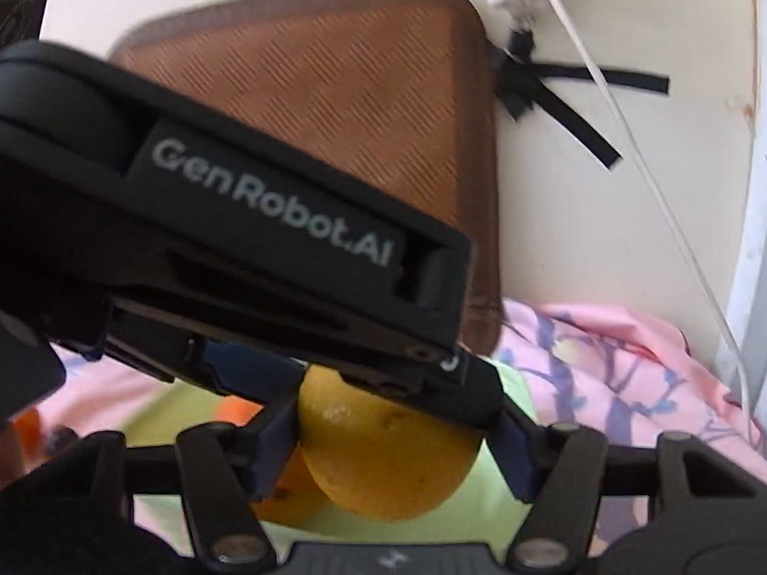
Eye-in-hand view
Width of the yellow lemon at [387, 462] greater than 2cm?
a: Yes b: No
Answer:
a: Yes
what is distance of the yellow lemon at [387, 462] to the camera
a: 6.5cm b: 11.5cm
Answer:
b: 11.5cm
